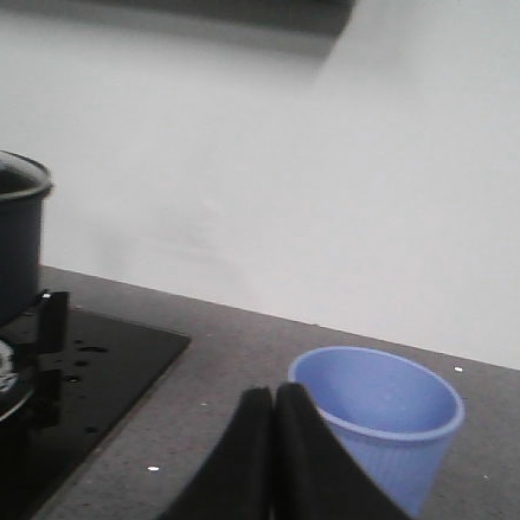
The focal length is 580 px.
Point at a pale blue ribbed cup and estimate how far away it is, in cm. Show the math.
Location: (397, 417)
Edges: (325, 347), (441, 463)
Size in pixels = √((441 − 325)² + (463 − 347)²) = 164 px
Real size ≈ 8.4 cm
Distance = focal length × real size / size in pixels = 580 × 8.4 / 164 = 29.7 cm
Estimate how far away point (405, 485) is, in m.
0.253
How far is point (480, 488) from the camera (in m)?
0.389
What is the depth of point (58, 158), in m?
0.620
